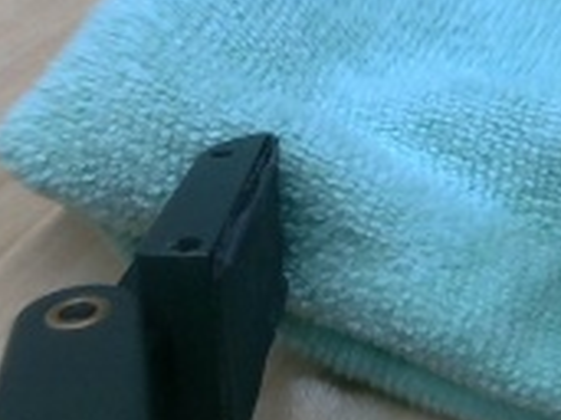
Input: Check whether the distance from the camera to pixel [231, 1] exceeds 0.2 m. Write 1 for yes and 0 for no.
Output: 0
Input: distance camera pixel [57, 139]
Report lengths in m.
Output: 0.103
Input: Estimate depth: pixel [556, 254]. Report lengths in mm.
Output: 101
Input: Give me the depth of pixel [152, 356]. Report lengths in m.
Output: 0.078
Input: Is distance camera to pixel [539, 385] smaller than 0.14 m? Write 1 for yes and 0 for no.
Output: 1
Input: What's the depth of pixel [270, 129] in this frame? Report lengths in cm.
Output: 10.4
